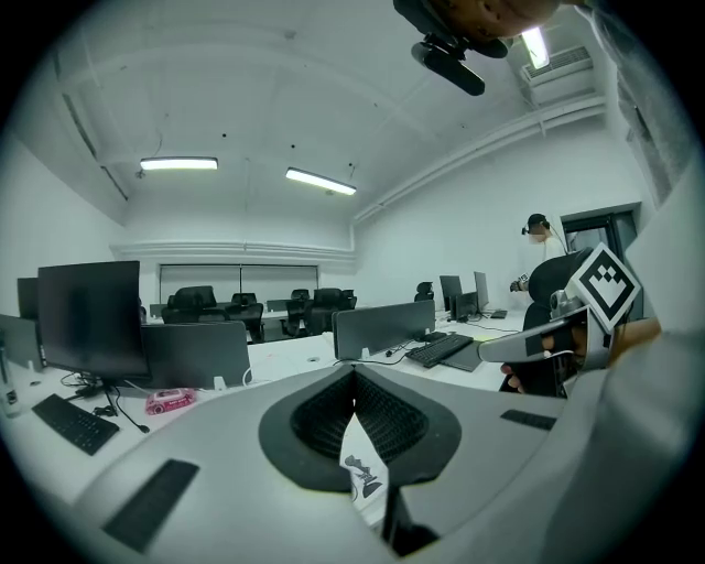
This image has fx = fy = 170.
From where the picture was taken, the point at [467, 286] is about seven feet away.
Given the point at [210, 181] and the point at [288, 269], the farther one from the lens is the point at [288, 269].
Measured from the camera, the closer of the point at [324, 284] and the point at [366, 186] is the point at [366, 186].
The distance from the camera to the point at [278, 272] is twelve feet.
